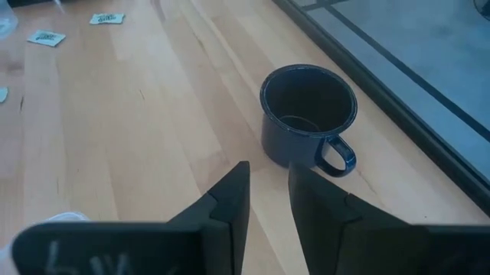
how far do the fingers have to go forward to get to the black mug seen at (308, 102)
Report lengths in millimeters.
It's 223 millimeters.
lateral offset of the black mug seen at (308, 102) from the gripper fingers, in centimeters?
7.1 centimeters right, approximately.
